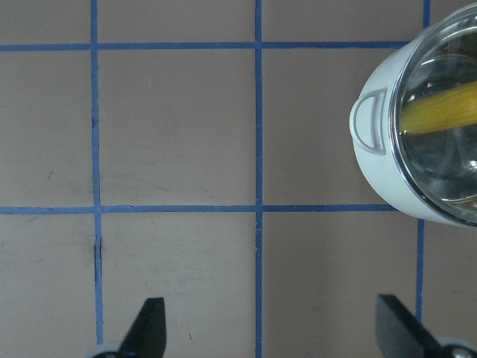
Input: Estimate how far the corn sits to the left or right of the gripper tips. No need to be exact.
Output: Right by 0.24 metres.
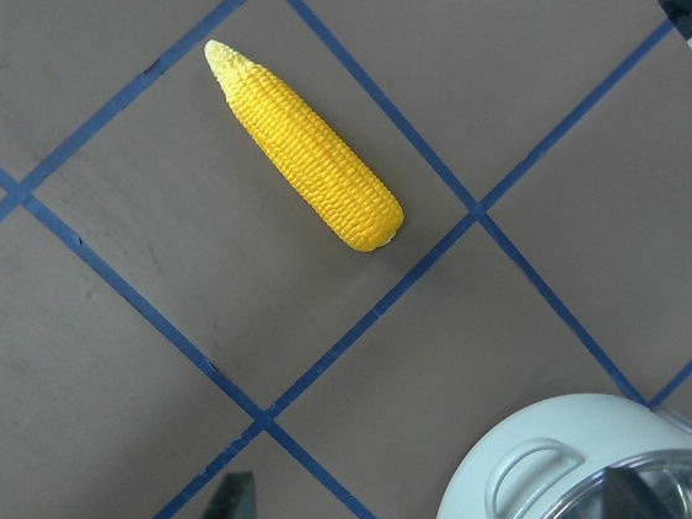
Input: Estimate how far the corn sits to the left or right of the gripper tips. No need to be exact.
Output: Left by 0.05 metres.
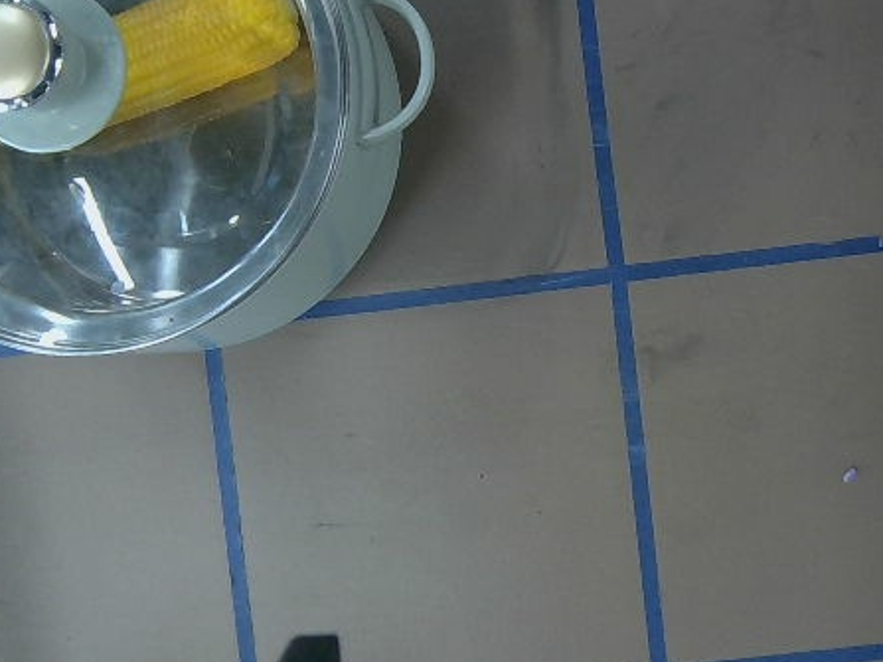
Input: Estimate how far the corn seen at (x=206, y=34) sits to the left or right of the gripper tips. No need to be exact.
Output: Left by 0.18 metres.
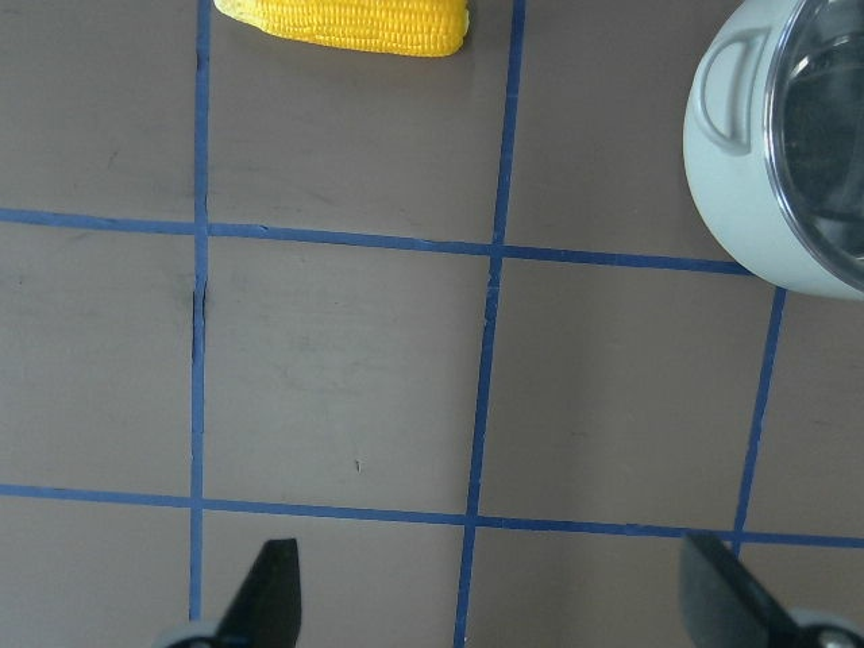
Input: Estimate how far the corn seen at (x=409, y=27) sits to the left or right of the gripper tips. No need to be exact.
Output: Left by 0.03 metres.
